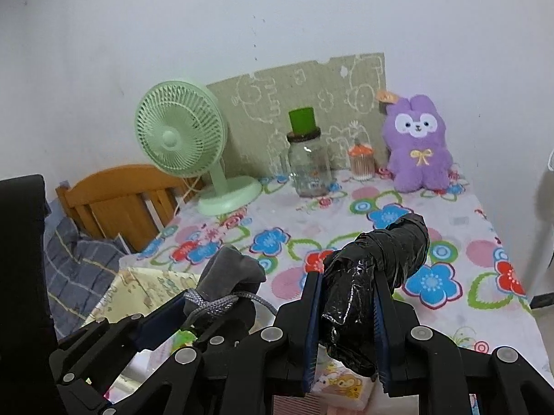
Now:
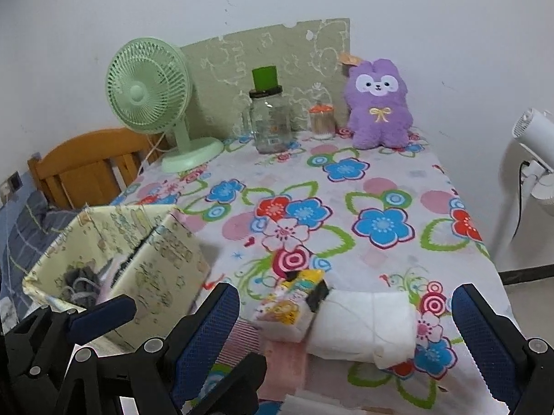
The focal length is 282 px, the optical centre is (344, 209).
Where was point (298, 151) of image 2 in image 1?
[339, 194]
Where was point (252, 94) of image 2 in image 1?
[290, 138]
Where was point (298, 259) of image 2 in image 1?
hidden
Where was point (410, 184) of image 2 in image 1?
[454, 233]
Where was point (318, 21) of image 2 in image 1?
[352, 56]
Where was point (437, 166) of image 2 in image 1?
[479, 211]
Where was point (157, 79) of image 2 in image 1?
[190, 124]
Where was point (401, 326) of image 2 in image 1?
hidden
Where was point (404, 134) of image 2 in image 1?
[445, 176]
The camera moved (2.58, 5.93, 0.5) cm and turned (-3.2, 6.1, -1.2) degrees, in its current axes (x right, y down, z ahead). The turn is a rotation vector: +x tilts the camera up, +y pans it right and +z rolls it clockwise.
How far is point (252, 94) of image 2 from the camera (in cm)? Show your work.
Same point in image 1: (290, 138)
Lens distortion: too large to triangulate
Estimated depth ≈ 51.9 cm
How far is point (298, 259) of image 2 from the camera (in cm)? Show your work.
Same point in image 1: hidden, so can't triangulate
Estimated depth ≈ 32.1 cm
